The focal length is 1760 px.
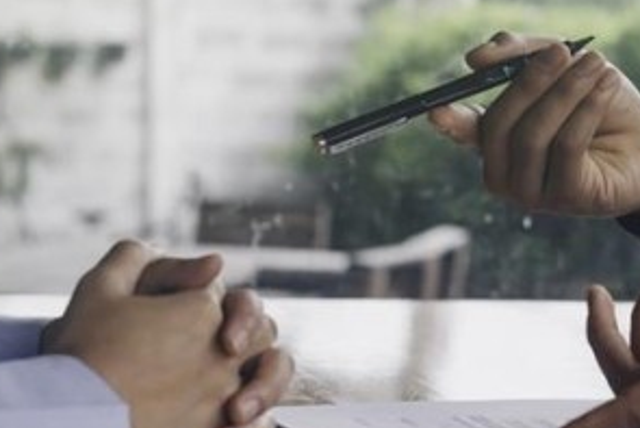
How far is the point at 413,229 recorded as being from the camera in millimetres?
4025

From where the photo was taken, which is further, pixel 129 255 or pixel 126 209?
pixel 126 209

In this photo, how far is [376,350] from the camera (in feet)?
5.55

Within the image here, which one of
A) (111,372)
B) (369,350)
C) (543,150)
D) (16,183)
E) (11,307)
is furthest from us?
(16,183)

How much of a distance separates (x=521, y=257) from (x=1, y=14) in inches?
50.4

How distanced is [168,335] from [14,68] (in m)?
2.82

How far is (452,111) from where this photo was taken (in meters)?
1.40

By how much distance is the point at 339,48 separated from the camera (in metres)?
4.09

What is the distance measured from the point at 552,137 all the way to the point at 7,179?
2.63 meters

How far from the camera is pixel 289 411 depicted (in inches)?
49.9

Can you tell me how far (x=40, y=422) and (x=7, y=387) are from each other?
0.03 metres

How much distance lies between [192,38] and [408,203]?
616mm

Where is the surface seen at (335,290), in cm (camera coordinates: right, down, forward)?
(3, 17, 394)

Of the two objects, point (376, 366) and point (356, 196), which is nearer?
point (376, 366)

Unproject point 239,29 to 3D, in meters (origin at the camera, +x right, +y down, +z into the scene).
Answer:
(-0.18, -0.42, 4.02)

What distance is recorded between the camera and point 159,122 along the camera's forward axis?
3.98 metres

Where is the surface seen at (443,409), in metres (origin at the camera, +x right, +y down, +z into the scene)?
(0.09, 0.14, 1.28)

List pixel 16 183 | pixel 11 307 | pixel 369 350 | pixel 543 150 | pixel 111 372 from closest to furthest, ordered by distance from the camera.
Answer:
pixel 111 372 → pixel 543 150 → pixel 369 350 → pixel 11 307 → pixel 16 183

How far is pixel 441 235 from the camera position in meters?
4.03

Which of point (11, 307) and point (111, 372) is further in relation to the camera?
point (11, 307)

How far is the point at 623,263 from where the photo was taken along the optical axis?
4.13m

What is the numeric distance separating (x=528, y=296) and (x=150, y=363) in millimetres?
3043

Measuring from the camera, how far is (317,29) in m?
4.06
